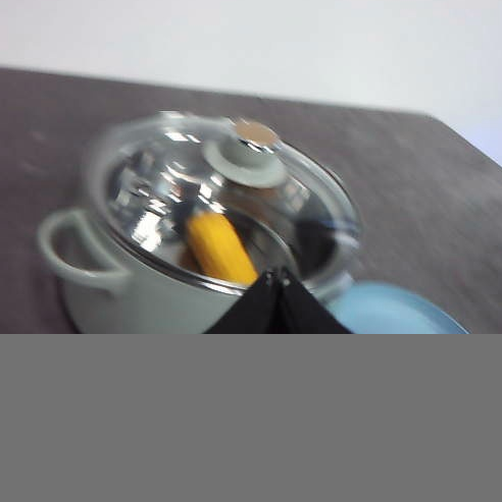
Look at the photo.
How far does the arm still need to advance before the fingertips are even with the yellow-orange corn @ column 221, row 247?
About 25.7 centimeters
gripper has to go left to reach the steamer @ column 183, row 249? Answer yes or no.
Yes
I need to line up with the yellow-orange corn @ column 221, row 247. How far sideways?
5.0 centimeters left
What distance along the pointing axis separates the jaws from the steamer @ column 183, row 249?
About 27.8 centimeters
